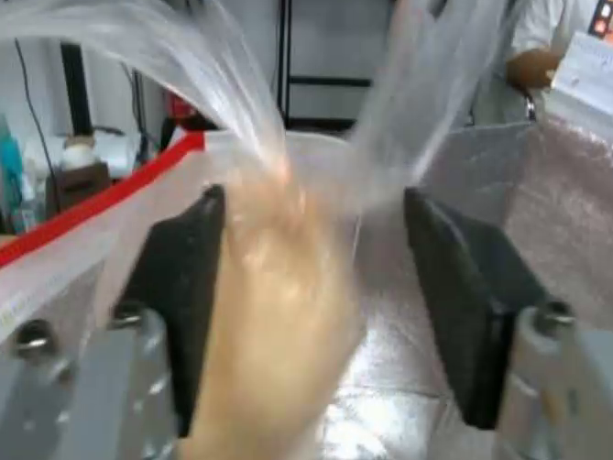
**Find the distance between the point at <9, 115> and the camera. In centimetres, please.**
about 92 cm

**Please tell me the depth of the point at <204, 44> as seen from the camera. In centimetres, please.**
about 16 cm

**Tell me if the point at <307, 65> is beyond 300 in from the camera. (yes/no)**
no

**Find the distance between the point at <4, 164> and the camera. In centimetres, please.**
about 86 cm

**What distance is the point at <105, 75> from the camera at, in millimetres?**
about 1494 mm

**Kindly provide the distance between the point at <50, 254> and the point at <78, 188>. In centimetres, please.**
about 92 cm

